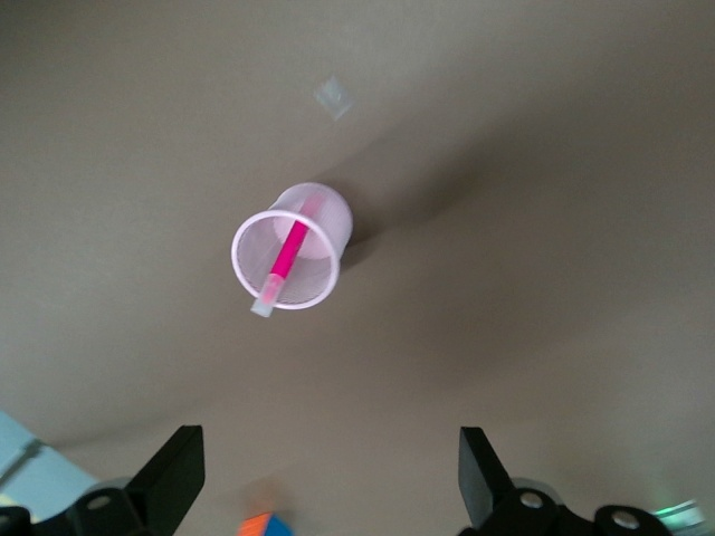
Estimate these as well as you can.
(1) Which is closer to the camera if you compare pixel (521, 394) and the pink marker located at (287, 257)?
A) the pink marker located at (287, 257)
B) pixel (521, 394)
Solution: A
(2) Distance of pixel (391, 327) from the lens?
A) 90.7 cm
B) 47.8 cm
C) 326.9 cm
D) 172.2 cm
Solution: B
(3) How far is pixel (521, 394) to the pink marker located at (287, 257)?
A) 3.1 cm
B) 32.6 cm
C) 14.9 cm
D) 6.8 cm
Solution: B
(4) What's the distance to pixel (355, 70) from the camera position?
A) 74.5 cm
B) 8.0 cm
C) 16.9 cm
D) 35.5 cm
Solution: D
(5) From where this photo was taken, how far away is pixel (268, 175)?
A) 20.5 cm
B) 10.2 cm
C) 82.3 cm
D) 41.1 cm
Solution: D
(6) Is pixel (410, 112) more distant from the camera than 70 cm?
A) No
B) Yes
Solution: A
